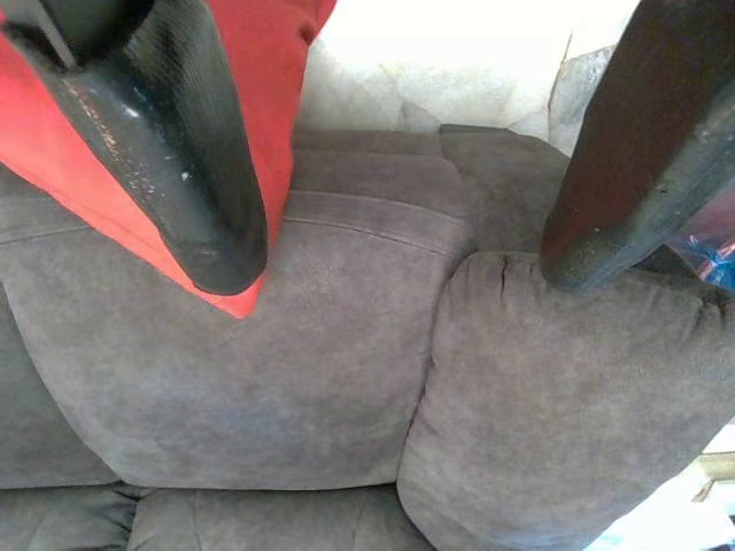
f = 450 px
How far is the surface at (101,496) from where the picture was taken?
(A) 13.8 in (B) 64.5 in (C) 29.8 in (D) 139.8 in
(C)
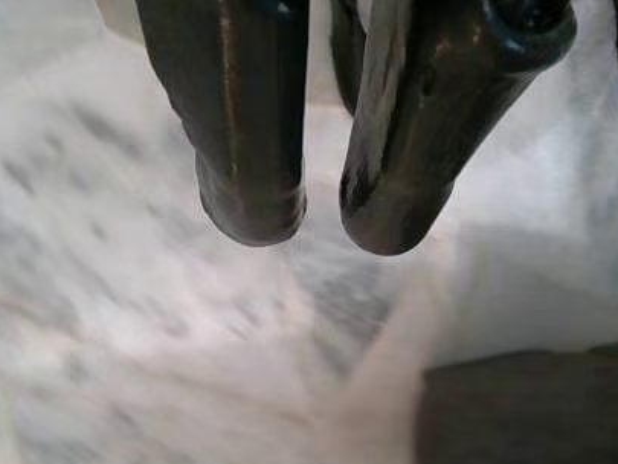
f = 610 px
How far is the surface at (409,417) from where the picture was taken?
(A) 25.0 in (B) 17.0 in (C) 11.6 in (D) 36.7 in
(A)
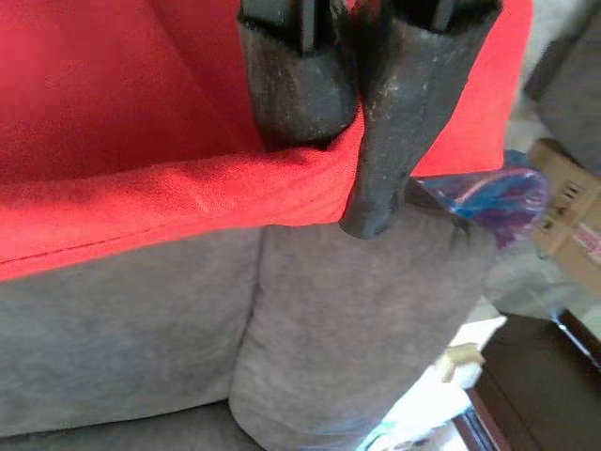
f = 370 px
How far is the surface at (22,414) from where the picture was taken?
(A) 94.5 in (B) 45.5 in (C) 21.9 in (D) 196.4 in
(C)
